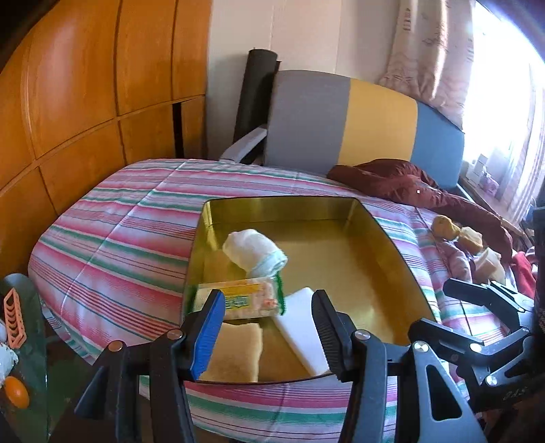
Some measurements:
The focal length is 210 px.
Between the spot at pixel column 193, row 324 and the spot at pixel column 172, row 172, the lens is nearest to the spot at pixel column 193, row 324.
The camera sees the spot at pixel column 306, row 77 at a depth of eighty centimetres.
Looking through the camera, the spot at pixel column 111, row 194 is about forty-three centimetres away.
In this photo, of the spot at pixel column 245, row 352 and the spot at pixel column 137, row 289, the one closer to the camera is the spot at pixel column 245, row 352.
Measured point to point, the spot at pixel column 152, row 321 and the spot at pixel column 306, row 77 are one hundred twelve centimetres apart.
